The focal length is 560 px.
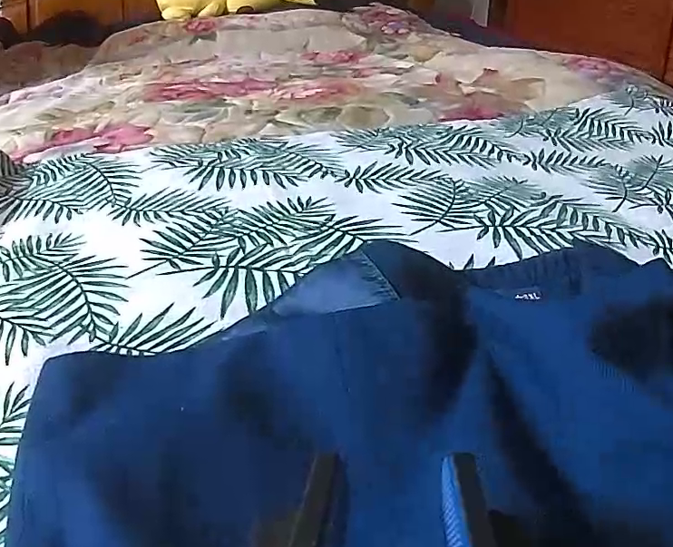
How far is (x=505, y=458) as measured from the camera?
19.4cm

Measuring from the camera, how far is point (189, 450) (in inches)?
7.79

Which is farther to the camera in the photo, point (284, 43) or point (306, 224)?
point (284, 43)

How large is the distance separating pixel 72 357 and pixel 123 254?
15.0 centimetres

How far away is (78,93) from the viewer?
94.8 cm

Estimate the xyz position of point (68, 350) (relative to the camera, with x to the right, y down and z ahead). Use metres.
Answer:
(-0.155, 0.041, 0.292)

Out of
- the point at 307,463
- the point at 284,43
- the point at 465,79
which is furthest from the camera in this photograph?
the point at 284,43

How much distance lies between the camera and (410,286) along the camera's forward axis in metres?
0.28

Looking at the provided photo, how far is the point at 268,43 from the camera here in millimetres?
1316

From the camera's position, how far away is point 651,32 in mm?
1020

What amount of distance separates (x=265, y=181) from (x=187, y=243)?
0.13 metres

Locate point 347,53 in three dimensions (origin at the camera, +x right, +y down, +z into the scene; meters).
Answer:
(0.017, -0.514, 1.227)

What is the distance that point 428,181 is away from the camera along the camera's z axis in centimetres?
51.2

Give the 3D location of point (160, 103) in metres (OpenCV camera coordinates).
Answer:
(-0.269, -0.260, 0.793)

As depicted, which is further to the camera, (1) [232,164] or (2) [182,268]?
(1) [232,164]

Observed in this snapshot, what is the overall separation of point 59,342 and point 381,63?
3.052ft

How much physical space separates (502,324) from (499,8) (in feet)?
5.44

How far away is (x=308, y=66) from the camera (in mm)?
1104

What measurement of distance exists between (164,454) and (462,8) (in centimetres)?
213.6

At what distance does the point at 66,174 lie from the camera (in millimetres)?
530

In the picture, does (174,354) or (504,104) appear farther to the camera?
(504,104)

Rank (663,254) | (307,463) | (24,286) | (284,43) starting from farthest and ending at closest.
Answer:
(284,43) → (663,254) → (24,286) → (307,463)

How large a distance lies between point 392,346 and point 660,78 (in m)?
1.13
